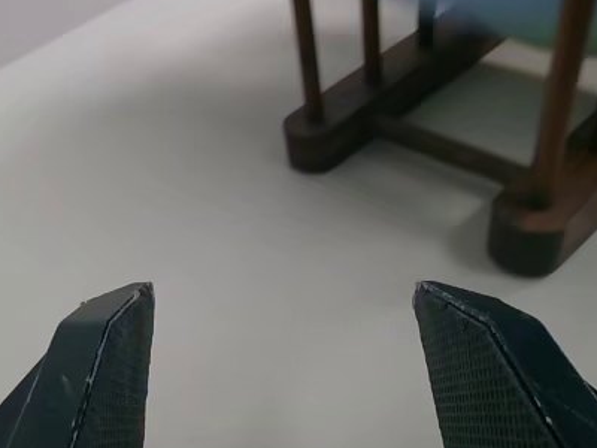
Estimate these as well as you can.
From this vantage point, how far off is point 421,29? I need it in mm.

276

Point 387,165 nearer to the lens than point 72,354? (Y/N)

N.

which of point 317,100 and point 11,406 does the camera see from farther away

point 317,100

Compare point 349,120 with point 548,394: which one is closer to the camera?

point 548,394

